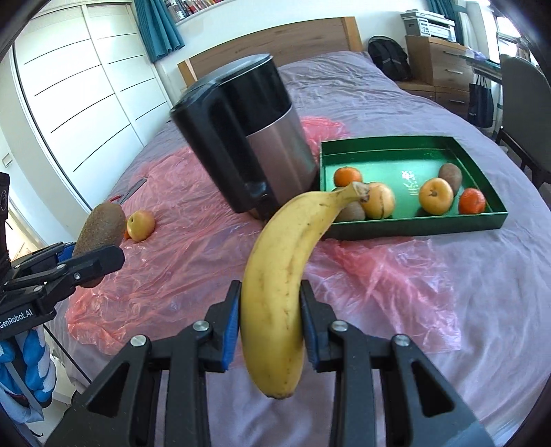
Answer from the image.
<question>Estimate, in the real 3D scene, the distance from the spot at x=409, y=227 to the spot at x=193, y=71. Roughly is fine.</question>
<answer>Looks like 2.02 metres.</answer>
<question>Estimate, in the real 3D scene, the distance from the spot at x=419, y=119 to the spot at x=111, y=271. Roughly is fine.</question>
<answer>Looks like 0.68 metres.</answer>
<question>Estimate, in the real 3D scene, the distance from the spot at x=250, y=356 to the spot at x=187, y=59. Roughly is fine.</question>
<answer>Looks like 2.12 metres.</answer>
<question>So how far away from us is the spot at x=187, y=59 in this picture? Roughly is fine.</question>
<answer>Roughly 1.31 metres from the viewpoint.</answer>
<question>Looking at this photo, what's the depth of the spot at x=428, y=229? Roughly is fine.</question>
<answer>Close to 0.21 metres.</answer>
